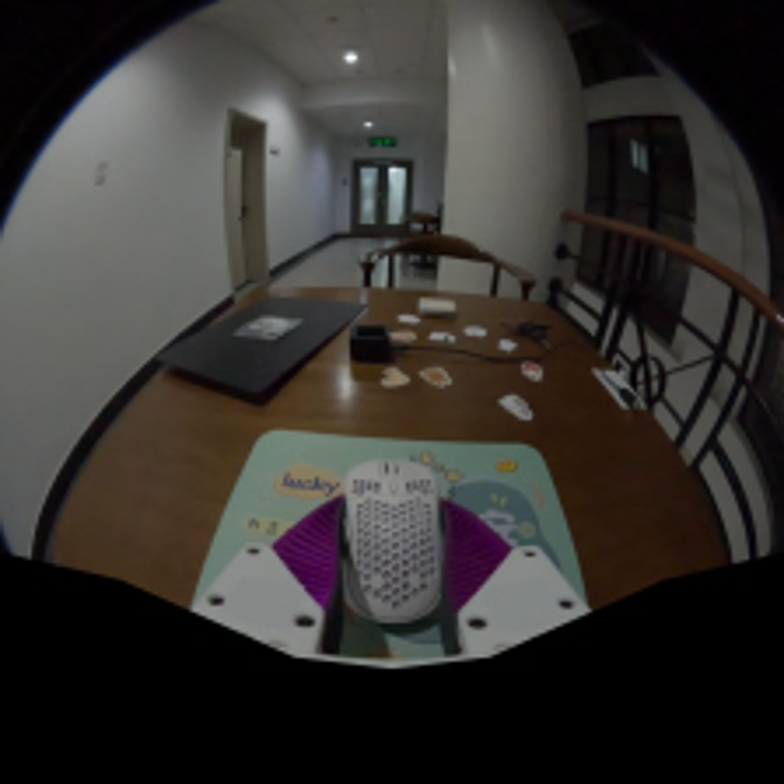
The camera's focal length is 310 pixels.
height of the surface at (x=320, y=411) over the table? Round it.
0 cm

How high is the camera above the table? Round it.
20 cm

